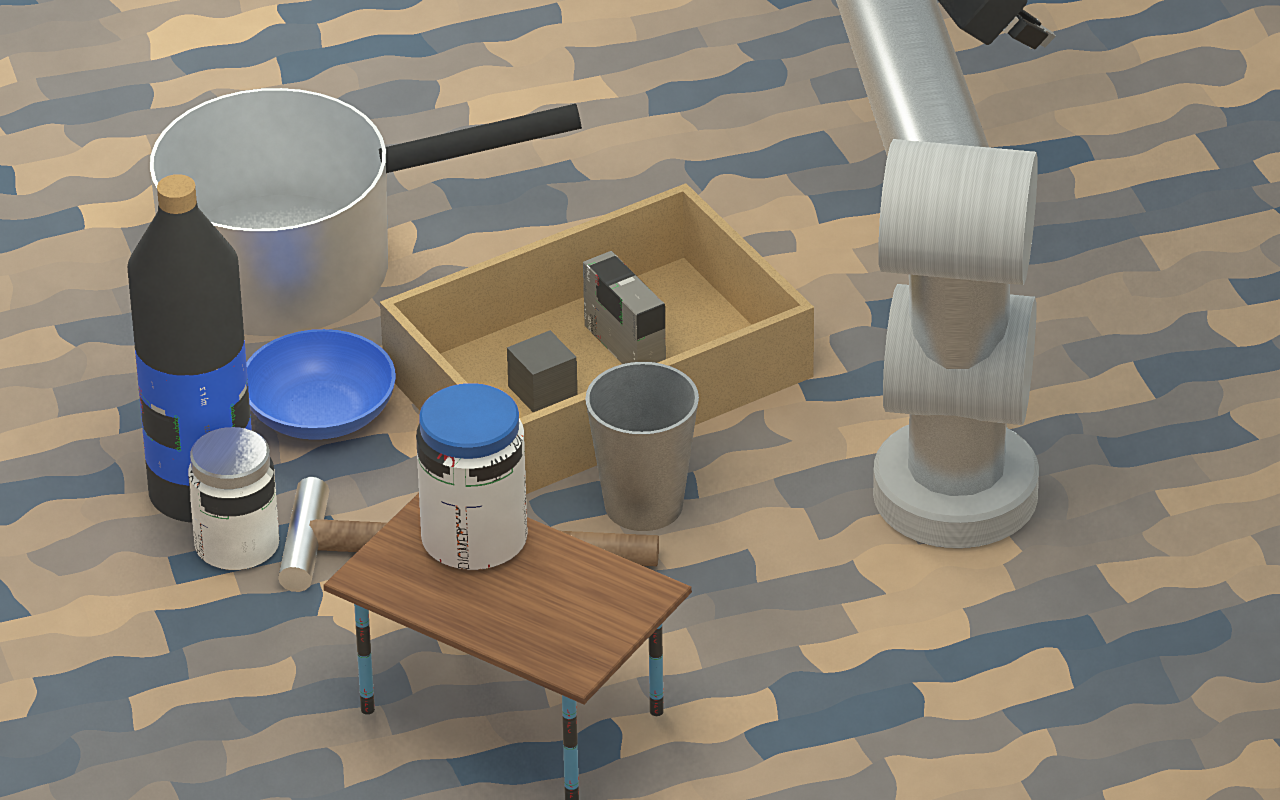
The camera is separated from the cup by 4.28 m.
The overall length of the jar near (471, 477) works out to 0.14 m.
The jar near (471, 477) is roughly 0.08 m across.
